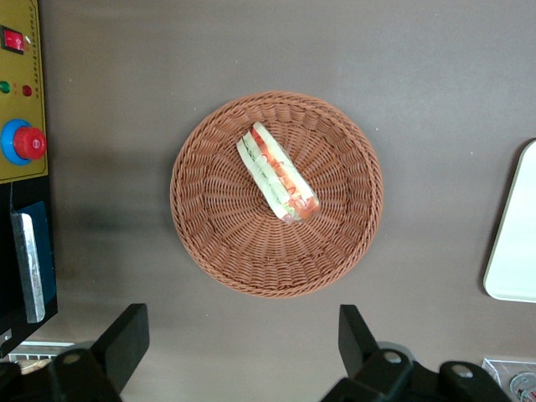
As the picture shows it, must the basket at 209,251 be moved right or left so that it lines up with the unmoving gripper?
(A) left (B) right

B

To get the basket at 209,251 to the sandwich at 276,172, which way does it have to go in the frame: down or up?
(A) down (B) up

B

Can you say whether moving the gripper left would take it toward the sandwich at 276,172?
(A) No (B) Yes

A

